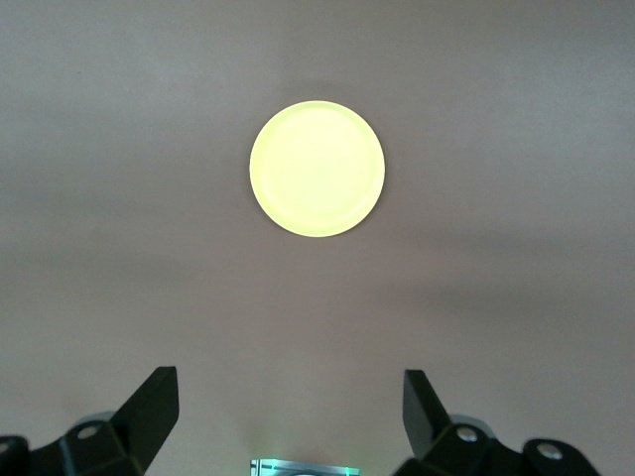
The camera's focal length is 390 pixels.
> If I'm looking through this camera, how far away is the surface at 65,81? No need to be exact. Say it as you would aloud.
Fifty-three centimetres
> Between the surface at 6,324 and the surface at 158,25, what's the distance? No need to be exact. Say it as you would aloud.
Fifty-four centimetres
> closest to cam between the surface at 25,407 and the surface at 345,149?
The surface at 345,149
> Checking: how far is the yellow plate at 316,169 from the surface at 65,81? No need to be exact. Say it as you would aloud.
Thirty-seven centimetres
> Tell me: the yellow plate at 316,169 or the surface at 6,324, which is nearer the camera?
The yellow plate at 316,169
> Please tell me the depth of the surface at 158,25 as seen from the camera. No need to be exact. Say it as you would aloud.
Fifty-one centimetres
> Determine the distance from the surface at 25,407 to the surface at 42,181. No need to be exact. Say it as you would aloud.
Forty-one centimetres
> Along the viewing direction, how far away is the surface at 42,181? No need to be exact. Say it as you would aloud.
Fifty-seven centimetres
